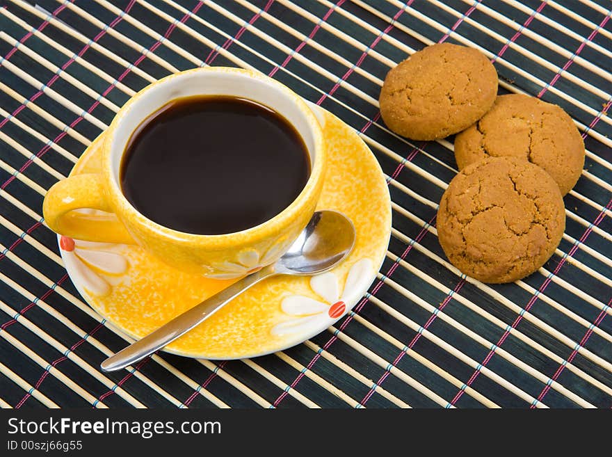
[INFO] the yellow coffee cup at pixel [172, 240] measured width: 8.5 cm
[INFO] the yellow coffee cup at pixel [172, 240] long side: 12.1 cm
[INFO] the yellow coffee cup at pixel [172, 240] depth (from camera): 42.5 cm
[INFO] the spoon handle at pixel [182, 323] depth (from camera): 46.1 cm
